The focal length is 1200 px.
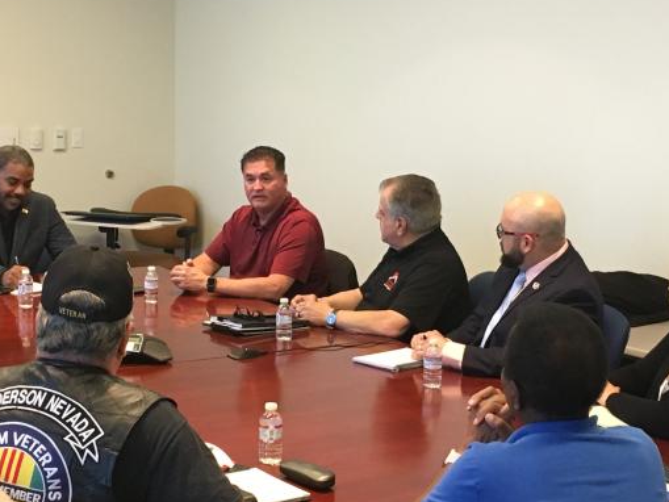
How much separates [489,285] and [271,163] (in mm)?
1089

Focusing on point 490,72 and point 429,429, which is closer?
point 429,429

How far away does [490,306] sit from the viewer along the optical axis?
4077 mm

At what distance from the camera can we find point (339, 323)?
14.1 ft

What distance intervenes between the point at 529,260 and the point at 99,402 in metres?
2.02

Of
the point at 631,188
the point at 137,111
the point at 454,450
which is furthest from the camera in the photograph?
the point at 137,111

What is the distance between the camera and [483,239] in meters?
6.00

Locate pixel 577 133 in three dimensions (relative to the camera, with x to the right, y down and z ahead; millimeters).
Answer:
(1099, -531, 5435)

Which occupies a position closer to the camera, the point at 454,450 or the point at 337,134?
the point at 454,450

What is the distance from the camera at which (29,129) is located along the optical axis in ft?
25.5

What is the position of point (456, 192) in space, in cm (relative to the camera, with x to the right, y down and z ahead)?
(62, -30, 611)

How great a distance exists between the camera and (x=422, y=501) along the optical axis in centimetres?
205

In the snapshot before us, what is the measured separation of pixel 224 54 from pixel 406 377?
465 centimetres

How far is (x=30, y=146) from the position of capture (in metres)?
7.77

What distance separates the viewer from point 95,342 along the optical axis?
7.25 ft

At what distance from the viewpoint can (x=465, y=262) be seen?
20.1 ft

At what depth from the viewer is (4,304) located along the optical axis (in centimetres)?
463

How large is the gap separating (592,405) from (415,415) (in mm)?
1188

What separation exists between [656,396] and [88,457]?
183cm

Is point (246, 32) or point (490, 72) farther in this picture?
point (246, 32)

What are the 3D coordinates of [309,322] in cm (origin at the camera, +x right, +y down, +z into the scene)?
(-9, 26, 437)

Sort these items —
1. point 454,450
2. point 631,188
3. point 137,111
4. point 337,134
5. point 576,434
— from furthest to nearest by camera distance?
point 137,111
point 337,134
point 631,188
point 454,450
point 576,434

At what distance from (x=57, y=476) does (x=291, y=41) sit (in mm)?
5387
